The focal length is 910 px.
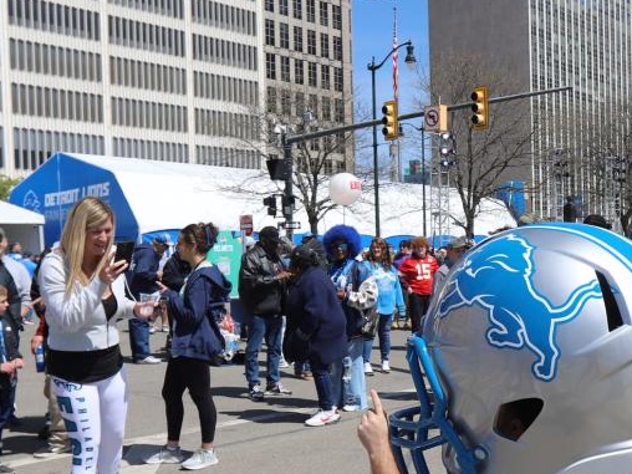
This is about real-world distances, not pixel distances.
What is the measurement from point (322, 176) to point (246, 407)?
46320 mm

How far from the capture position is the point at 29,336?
738 inches

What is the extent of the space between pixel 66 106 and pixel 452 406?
80.7 meters

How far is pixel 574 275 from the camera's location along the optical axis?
8.91ft

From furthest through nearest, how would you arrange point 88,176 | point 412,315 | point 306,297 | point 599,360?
point 88,176, point 412,315, point 306,297, point 599,360

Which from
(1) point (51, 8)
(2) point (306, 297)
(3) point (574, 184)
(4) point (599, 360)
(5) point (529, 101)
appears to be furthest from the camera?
(1) point (51, 8)

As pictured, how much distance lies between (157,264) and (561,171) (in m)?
42.7

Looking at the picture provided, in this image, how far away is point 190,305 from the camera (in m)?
7.30

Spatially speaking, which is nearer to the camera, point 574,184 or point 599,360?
point 599,360

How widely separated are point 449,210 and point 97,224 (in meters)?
45.8

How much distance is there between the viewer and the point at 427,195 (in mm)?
46163

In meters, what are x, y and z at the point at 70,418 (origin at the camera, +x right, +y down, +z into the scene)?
(-1.34, 1.01, 5.17)

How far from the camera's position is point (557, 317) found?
267 cm

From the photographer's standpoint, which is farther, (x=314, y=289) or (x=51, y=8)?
(x=51, y=8)

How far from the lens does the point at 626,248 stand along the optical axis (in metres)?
2.85

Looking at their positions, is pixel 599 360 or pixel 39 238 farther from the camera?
pixel 39 238

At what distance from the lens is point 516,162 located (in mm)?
51093

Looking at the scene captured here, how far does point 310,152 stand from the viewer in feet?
167

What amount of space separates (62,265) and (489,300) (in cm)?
310

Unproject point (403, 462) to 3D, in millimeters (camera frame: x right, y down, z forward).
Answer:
(314, 804, 3200)

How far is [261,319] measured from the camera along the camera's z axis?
35.5 ft

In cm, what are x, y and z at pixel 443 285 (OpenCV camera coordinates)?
(44, 17, 310)

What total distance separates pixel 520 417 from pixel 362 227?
37.8 meters
